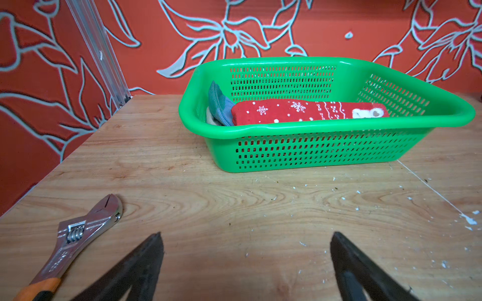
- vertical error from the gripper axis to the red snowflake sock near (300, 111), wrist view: 19 mm up
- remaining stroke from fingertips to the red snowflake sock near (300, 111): 174 mm
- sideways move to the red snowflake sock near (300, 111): 80 mm right
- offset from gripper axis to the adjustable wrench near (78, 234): 170 mm left and 66 mm down
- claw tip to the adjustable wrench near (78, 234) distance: 190 mm
